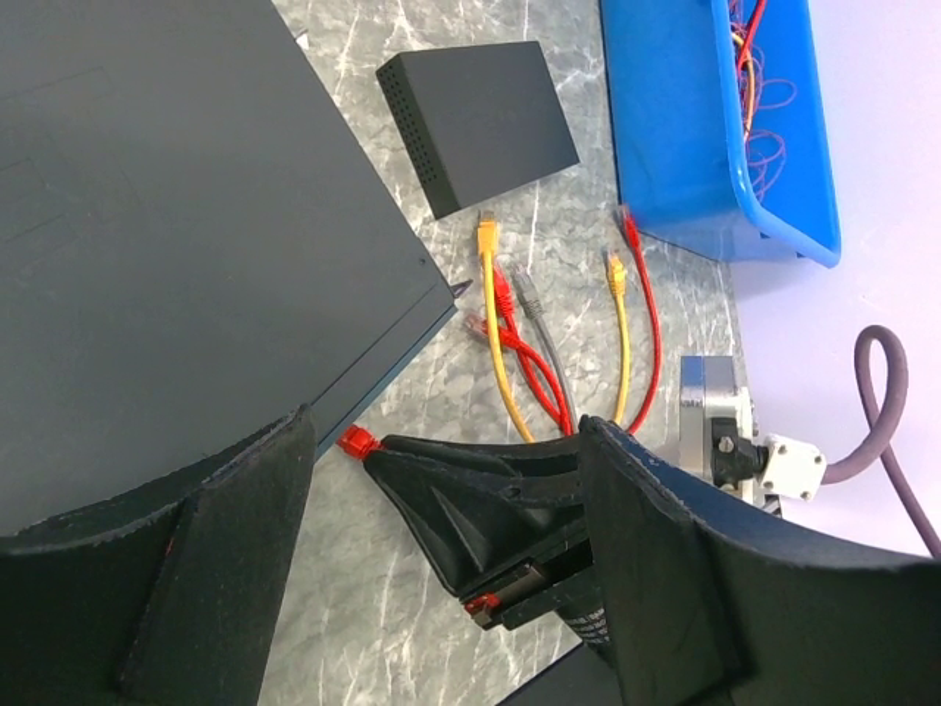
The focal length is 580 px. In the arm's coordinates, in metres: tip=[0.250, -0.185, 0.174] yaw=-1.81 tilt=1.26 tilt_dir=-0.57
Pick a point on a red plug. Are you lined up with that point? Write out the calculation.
Red plug: at (358, 441)
Spot straight below the gripper: (244, 446)
Gap right in the picture ≈ 0.065 m
Gap up in the picture ≈ 0.009 m
Picture right, in the arm's axes = (cos(yaw), sin(yaw)) = (cos(-1.81), sin(-1.81)) = (-0.237, -0.972)
Picture up, in the arm's axes = (-sin(yaw), cos(yaw)) = (0.972, -0.237)
Move = gap right * picture right + gap up * picture up = 0.065 * (-0.237, -0.972) + 0.009 * (0.972, -0.237) = (-0.007, -0.065) m
New position = tip + move = (0.250, -0.185) + (-0.007, -0.065) = (0.243, -0.250) m
Length of the move = sqrt((-0.007)^2 + (-0.065)^2) = 0.065 m
Lined up (within 0.02 m)? 0.065 >= 0.02, so no
